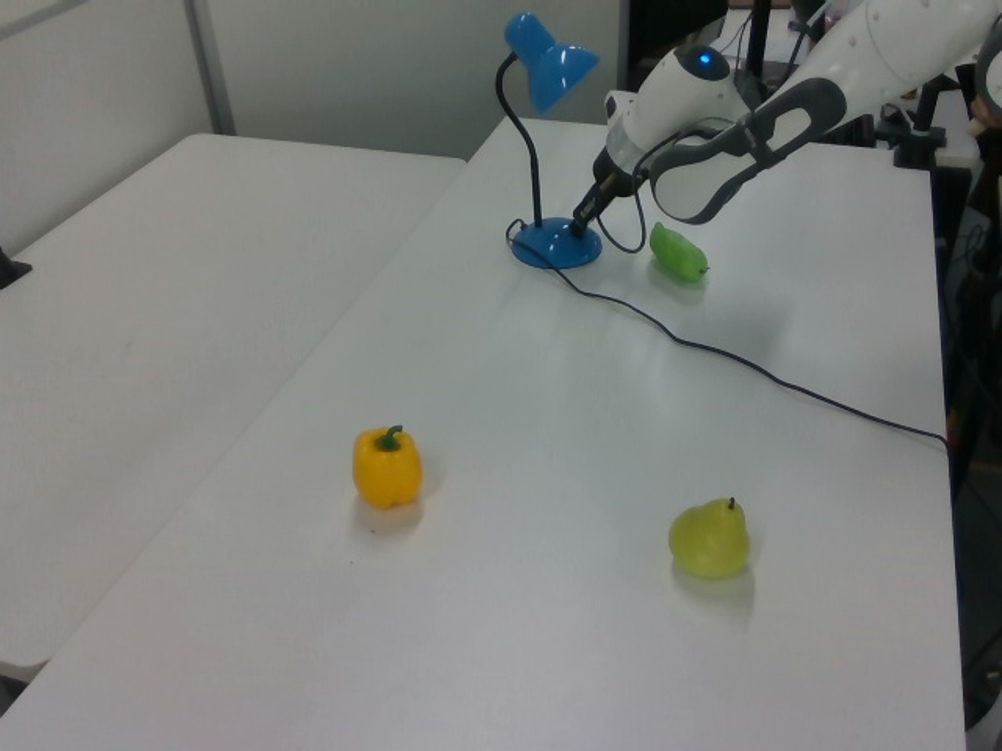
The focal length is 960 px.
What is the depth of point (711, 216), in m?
1.164
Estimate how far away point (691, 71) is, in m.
1.147
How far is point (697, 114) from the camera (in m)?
1.187
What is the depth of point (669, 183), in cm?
114.7
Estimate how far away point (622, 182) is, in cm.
131.0
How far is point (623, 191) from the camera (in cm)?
132.7
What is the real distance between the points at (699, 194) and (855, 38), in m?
0.237
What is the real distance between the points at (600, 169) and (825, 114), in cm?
36.4
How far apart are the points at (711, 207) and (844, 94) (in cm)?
19.9
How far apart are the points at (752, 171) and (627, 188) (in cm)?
25.4
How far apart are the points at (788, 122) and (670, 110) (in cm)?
18.1
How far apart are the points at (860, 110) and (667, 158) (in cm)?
22.3
